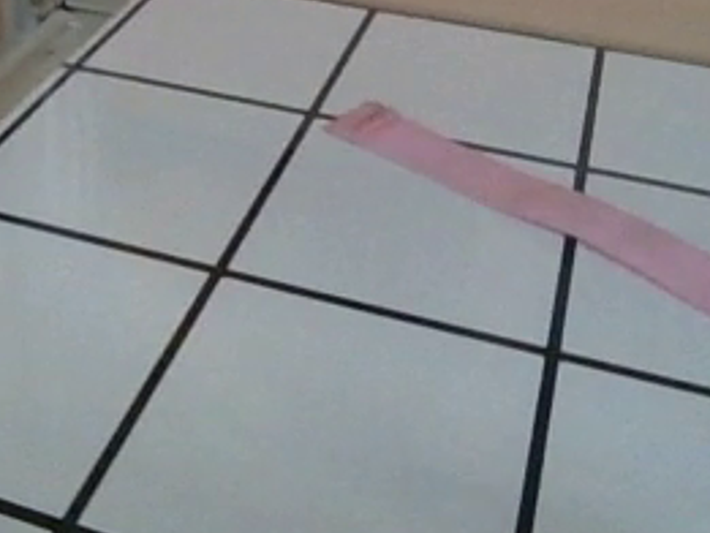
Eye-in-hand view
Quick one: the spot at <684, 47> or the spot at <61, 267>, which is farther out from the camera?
As for the spot at <61, 267> and the spot at <684, 47>, the farther away is the spot at <684, 47>.
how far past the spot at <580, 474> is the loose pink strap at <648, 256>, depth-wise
The difference in camera distance, the loose pink strap at <648, 256> minus the spot at <580, 474>, is 0.073m.
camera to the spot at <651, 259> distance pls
The distance from the camera to the spot at <651, 259> is 0.352m.
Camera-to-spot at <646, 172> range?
The depth of the spot at <646, 172> is 0.392m.
